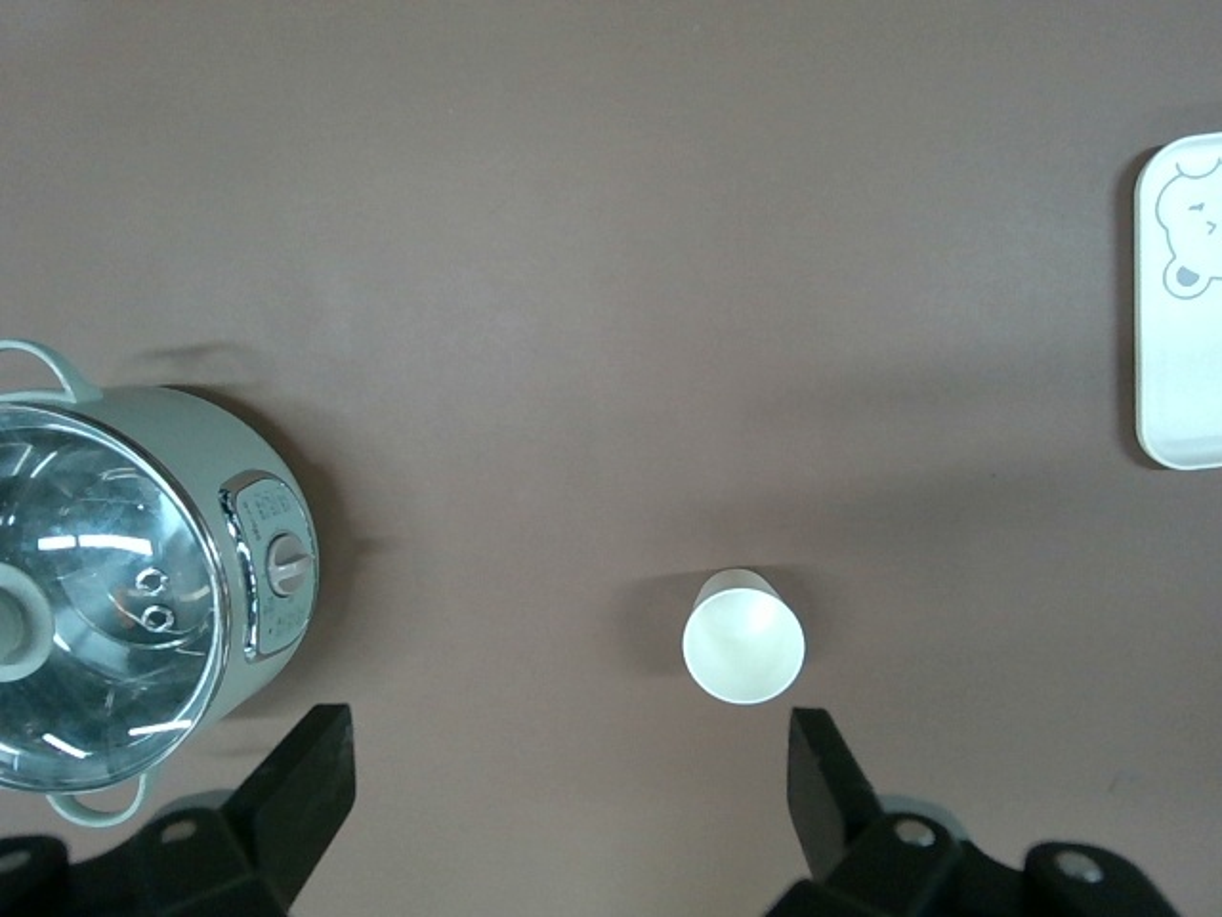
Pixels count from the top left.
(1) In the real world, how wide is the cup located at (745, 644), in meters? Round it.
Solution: It's about 0.08 meters across.
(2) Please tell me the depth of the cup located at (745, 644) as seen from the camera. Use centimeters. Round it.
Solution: About 46 centimeters from the camera.
